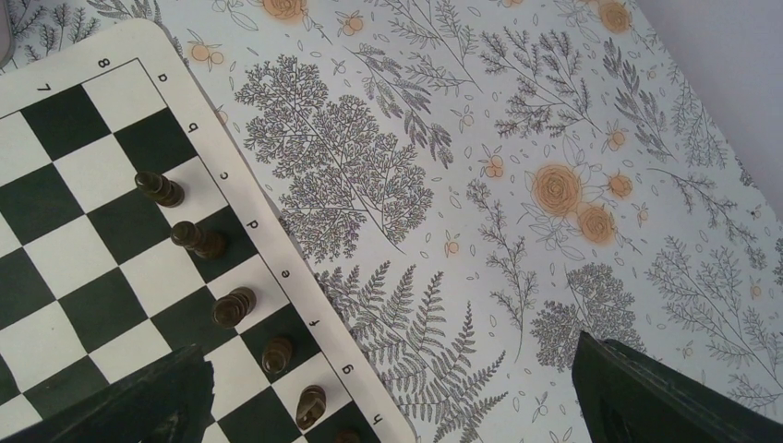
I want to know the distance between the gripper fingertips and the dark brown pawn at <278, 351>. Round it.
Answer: 14 cm from the fingertips.
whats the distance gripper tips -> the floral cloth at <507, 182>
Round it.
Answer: 22 cm in a straight line.
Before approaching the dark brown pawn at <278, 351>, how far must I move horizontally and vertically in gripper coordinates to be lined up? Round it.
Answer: It's 7 cm to the left and 9 cm down in the gripper's frame.
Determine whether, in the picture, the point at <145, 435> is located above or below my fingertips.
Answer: The point at <145, 435> appears below the fingertips in the picture.
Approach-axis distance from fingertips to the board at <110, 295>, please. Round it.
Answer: 12 cm along the approach axis.
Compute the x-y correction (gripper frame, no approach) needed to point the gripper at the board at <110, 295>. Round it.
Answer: To line the gripper up with the board at <110, 295> in its own frame, it should move 17 cm to the left and 7 cm down.
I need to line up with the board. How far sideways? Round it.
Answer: It's 17 cm to the left.
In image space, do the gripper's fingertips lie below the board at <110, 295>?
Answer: Yes.
